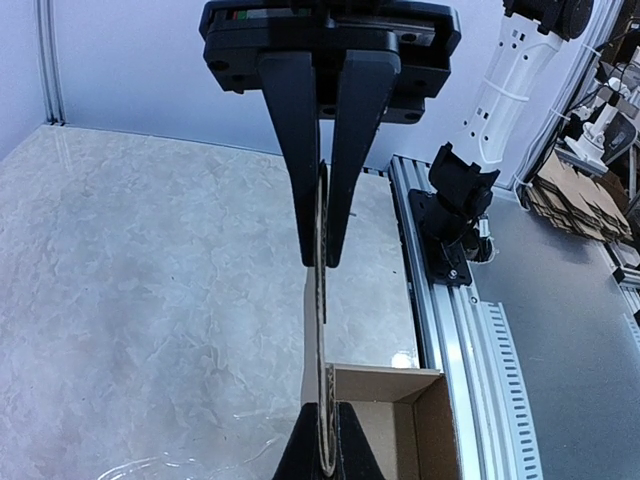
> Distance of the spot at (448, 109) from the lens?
0.608 metres
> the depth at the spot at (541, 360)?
0.397 metres
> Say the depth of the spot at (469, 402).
0.342 metres
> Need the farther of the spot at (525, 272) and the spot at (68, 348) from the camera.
the spot at (525, 272)
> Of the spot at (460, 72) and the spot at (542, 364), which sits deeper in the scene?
the spot at (460, 72)
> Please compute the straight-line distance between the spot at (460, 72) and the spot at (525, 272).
0.367 metres
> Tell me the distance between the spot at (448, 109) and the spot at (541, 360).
0.465 metres
